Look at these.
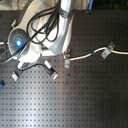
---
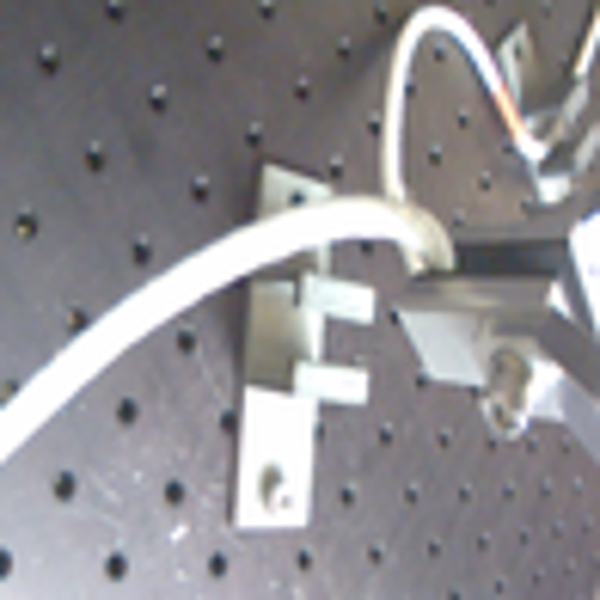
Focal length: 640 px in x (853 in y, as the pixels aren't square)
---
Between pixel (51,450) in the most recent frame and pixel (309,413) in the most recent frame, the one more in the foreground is pixel (51,450) in the most recent frame.
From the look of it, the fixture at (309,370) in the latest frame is 0.185 meters from the camera.
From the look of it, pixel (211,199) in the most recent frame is 0.198 meters from the camera.
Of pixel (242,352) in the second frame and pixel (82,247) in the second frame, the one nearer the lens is pixel (82,247) in the second frame.
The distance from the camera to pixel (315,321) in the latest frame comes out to 0.219 meters.
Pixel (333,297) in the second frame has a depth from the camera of 0.189 meters.
